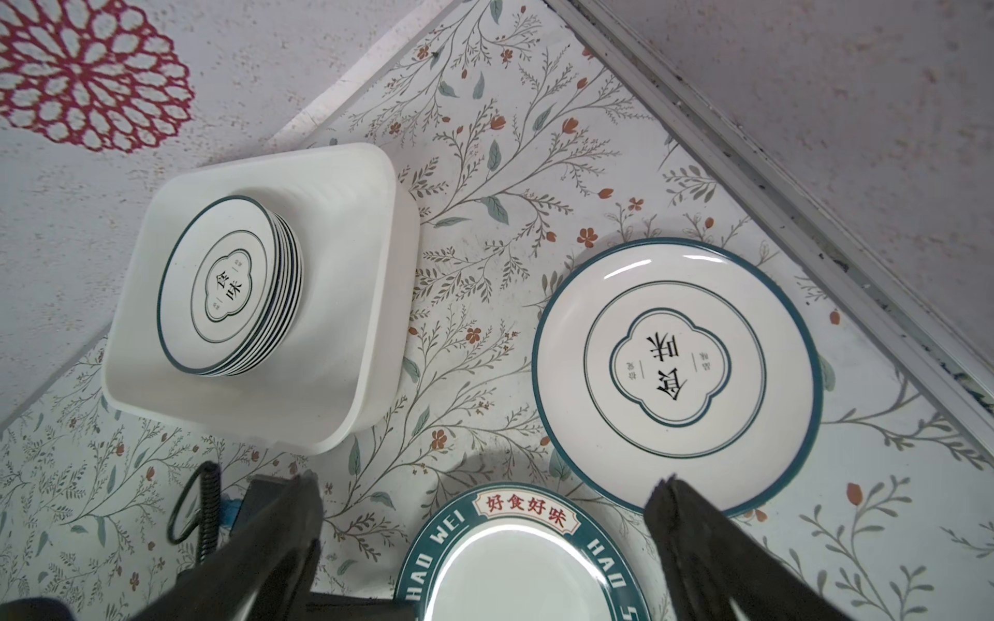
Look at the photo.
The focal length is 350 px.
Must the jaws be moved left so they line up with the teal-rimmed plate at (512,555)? no
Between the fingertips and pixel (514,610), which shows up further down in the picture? pixel (514,610)
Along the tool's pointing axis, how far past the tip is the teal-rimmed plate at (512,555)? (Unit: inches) roughly 3.8 in
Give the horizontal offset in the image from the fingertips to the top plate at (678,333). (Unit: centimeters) 13.6 cm to the right
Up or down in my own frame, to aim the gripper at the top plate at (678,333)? down
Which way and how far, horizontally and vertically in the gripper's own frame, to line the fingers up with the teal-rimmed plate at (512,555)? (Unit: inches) 0.5 in to the right and 7.6 in down
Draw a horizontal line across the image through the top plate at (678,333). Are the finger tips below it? yes
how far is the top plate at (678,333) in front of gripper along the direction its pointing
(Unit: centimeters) roughly 16.1 cm
